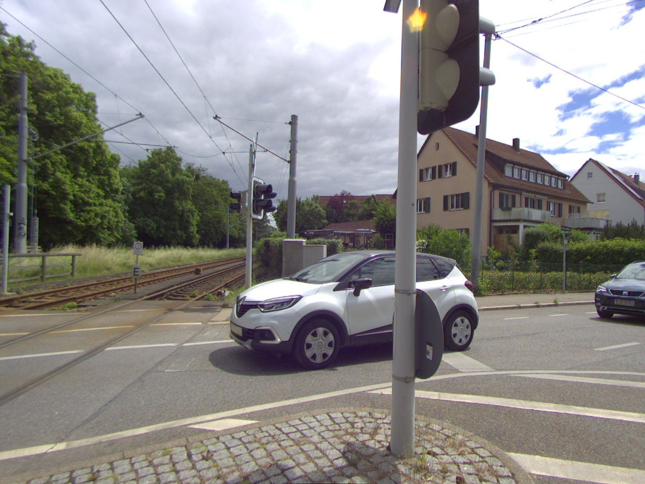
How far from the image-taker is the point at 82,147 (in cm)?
3294

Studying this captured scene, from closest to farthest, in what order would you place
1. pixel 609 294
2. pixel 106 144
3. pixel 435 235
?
pixel 609 294, pixel 435 235, pixel 106 144

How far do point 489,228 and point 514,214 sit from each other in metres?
2.28

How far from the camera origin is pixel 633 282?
10113 mm

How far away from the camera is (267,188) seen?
10.8 metres

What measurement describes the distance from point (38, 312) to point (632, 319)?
1289 cm

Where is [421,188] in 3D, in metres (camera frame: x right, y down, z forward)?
(9.18, -4.72, 36.77)

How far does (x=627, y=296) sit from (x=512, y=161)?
27.4 m

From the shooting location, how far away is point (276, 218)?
2467 inches

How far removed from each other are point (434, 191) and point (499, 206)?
634cm

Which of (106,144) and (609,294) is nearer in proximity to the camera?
(609,294)

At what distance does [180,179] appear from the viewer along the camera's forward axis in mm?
69510

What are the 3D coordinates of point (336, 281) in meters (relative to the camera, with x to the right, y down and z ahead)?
(0.19, 0.52, 5.39)

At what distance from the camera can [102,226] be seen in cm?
3507

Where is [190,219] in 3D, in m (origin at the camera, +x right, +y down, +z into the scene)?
(-24.08, -3.91, 73.13)

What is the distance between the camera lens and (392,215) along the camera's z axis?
8.87 ft

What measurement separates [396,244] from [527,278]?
55.8 ft

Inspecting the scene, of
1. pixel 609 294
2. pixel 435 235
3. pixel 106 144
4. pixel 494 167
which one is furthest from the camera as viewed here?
pixel 106 144

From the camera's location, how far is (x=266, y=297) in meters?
5.52

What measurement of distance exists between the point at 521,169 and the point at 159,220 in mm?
55662

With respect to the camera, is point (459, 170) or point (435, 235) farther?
point (459, 170)

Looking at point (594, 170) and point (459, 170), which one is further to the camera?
point (594, 170)

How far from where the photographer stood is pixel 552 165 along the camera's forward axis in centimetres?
4353
